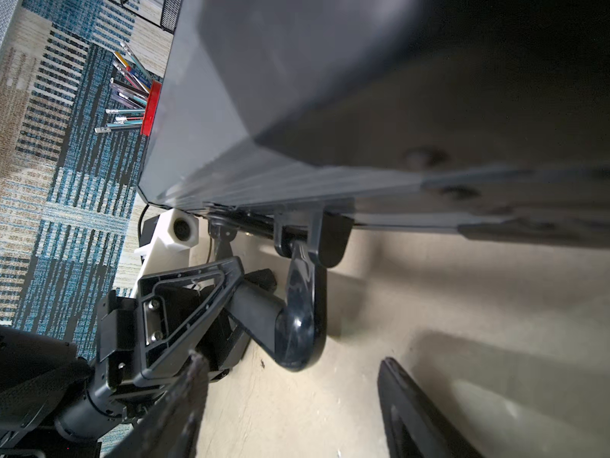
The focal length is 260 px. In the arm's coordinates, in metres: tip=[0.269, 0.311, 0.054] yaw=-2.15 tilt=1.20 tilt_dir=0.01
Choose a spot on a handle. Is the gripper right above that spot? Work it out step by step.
Handle: pixel (299, 316)
Going straight down, the gripper lands at: (371, 370)
Error right in the image ≈ -0.009 m
Error up in the image ≈ 0.021 m
Image right, in the arm's axes = (cos(yaw), sin(yaw)) = (cos(-2.15), sin(-2.15)) = (-0.547, -0.837)
Image up, in the arm's axes = (-sin(yaw), cos(yaw)) = (0.837, -0.547)
Move = error right × image right + error up × image up = -0.009 × (-0.547, -0.837) + 0.021 × (0.837, -0.547) = (0.022, -0.004) m
Goal = tip + move = (0.269, 0.311) + (0.022, -0.004) = (0.291, 0.307) m
Length of the move = √(0.022² + (-0.004)²) = 0.022 m
Lined up (within 0.02 m)? 0.022 ≥ 0.02, so no
